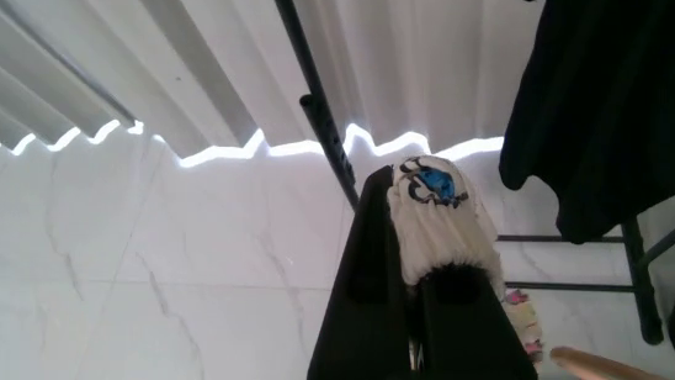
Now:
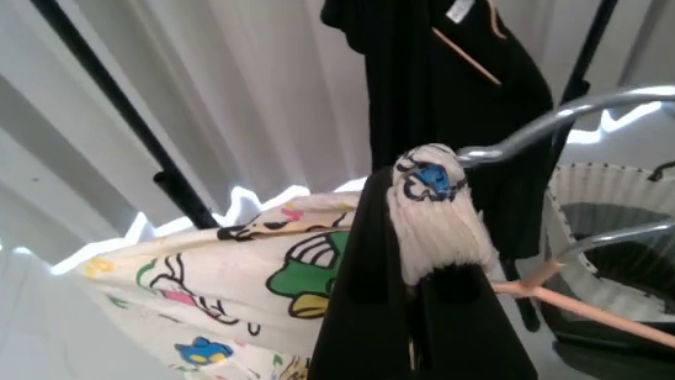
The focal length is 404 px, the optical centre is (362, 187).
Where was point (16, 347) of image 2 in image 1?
[143, 223]
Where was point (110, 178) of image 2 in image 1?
[241, 89]
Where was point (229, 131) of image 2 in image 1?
[364, 63]
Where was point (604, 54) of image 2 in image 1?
out of view
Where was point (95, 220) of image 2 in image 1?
[220, 126]
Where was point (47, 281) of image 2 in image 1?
[177, 172]
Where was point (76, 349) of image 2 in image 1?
[189, 240]
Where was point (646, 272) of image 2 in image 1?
out of view
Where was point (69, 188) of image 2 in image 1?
[205, 91]
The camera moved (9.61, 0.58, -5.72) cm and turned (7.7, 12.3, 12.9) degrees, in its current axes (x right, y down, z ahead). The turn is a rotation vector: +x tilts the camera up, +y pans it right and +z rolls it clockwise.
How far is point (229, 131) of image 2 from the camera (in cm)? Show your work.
Same point in image 1: (364, 63)
Lens distortion: small
Without the rotation = (364, 63) rotated by (-7.7, -12.3, -12.9) degrees = (256, 130)
Disparity in x = 256 - 229 = 27 px
Pixels from centre = 256 - 362 = -106 px
Depth = (focal length · move right - pixels from centre · move ahead) / disparity = (404 · 9.61 - (-106) · (-5.72)) / 27 = (3882.44 - 606.32) / 27 = 3276.12 / 27 = 121.3 cm
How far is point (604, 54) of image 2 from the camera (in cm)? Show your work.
Same point in image 1: out of view, so can't triangulate
Depth ≈ 126.7 cm
